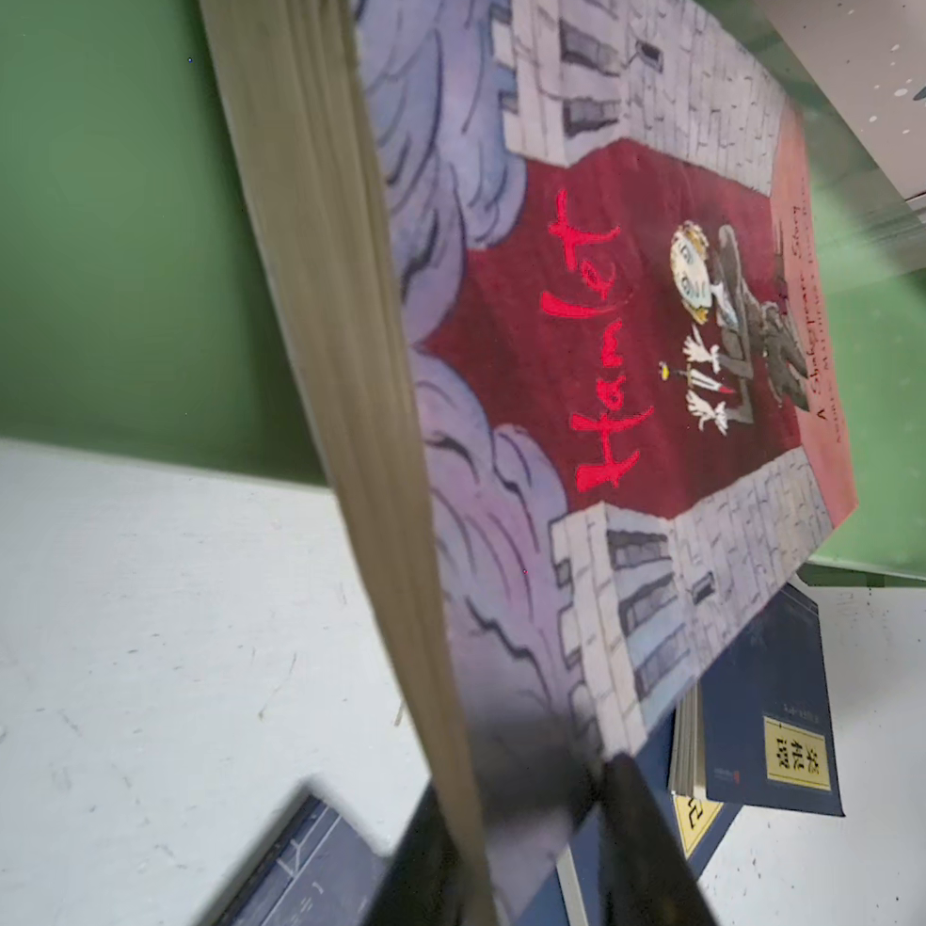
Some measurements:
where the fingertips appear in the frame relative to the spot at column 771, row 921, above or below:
above
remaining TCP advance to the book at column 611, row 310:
2.2 inches
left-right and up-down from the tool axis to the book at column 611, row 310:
0.6 inches to the right / 2.0 inches up
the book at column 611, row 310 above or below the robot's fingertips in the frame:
above
